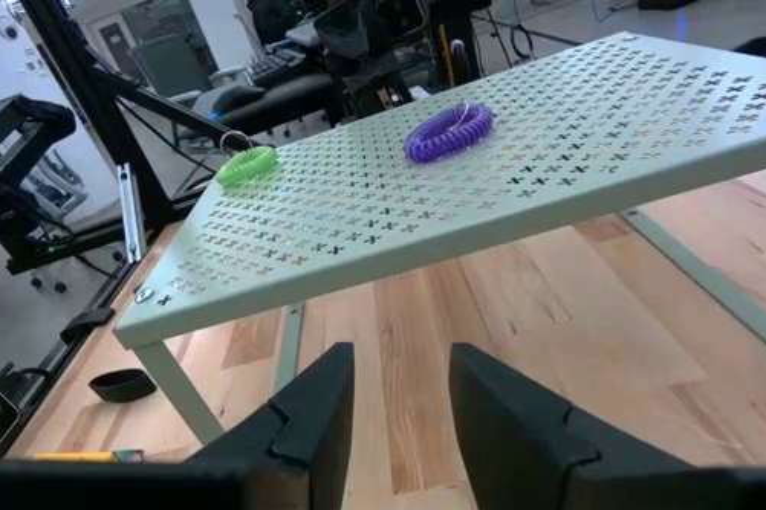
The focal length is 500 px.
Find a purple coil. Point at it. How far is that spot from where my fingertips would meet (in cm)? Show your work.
Where the fingertips would meet: pixel (402, 361), depth ≈ 10.9 cm
Purple coil: pixel (457, 127), depth ≈ 26.7 cm
Forward = object depth − fingertip depth = 26.7 − 10.9 = 15.8 cm
Right of the fingertips ≈ 4.5 cm
Down from the fingertips ≈ -9.9 cm
Distance = √(forward² + right² + down²) = √(15.8² + 4.5² + (-9.9)²) = 19.2 cm
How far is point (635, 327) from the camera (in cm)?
30.6
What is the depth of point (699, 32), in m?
3.26
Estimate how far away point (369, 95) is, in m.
0.55
